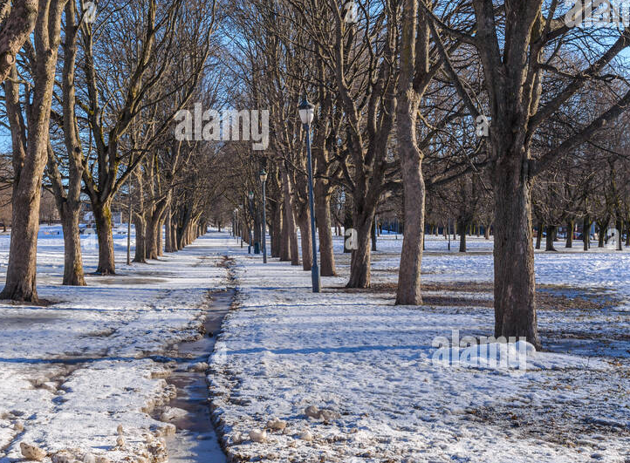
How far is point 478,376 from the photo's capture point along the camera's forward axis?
25.3ft

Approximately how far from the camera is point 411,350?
9245 mm

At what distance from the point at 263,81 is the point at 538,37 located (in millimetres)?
23189

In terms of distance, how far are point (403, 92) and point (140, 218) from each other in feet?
72.3

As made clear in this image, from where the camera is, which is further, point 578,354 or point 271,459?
point 578,354

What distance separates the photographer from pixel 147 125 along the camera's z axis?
2880 cm

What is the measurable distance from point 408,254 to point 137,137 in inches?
688

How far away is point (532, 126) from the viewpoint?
30.0 feet

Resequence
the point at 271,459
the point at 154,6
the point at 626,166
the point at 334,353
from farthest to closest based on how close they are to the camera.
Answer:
the point at 626,166 → the point at 154,6 → the point at 334,353 → the point at 271,459

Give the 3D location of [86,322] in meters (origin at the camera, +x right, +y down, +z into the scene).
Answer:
(-3.98, 1.59, 11.97)

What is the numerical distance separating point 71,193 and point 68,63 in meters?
3.95

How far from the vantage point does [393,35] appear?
17.2 meters

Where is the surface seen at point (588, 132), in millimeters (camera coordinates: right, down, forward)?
(3360, -1249, 9127)

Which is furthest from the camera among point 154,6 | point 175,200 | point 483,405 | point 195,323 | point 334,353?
point 175,200

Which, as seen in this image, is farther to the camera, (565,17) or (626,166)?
(626,166)

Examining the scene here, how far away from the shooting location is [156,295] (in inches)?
688

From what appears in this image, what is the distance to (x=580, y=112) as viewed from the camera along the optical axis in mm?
18869

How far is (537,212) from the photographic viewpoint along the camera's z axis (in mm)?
30984

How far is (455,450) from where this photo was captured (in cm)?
493

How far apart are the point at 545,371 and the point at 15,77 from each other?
11.4 metres

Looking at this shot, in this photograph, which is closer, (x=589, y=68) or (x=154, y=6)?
(x=589, y=68)

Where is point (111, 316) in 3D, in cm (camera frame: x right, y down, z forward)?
(-380, 160, 1282)

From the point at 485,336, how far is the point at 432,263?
1094 inches
